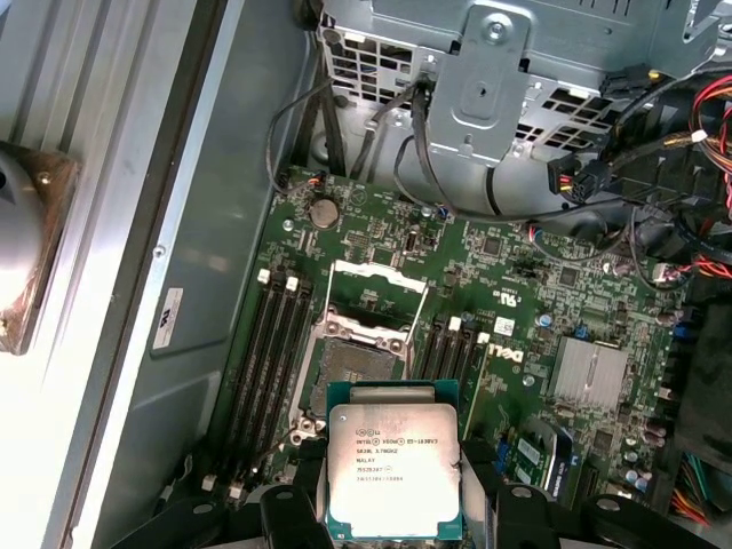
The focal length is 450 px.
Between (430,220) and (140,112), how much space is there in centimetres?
24.1

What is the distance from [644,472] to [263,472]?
0.884ft

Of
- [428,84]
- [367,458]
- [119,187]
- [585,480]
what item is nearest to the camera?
[367,458]

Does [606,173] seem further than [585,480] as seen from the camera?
No

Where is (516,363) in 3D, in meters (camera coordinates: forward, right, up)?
(0.321, 0.107, -0.059)

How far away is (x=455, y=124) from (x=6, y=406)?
1.271ft

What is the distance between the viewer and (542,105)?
278 mm

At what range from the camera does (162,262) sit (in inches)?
7.11

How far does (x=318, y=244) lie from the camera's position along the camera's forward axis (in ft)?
1.076

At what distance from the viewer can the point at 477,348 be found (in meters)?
0.321

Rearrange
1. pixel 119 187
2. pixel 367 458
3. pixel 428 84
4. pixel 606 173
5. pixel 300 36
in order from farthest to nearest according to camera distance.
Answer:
pixel 119 187
pixel 300 36
pixel 428 84
pixel 606 173
pixel 367 458

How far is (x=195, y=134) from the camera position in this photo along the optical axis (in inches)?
7.15

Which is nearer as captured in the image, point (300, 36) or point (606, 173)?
point (606, 173)

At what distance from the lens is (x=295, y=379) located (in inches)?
12.76

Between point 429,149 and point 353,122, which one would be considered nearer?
point 429,149

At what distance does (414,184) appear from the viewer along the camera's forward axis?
1.116 feet

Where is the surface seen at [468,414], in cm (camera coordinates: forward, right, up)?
(32.1, 7.3, -9.6)

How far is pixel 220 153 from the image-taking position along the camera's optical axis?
22.5 centimetres

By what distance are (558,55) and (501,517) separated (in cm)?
24.5

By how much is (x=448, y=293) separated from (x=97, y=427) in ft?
0.744

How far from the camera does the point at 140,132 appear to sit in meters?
0.350

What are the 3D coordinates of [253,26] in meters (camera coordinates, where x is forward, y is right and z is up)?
(0.221, -0.056, 0.125)

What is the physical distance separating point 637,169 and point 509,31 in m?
0.105
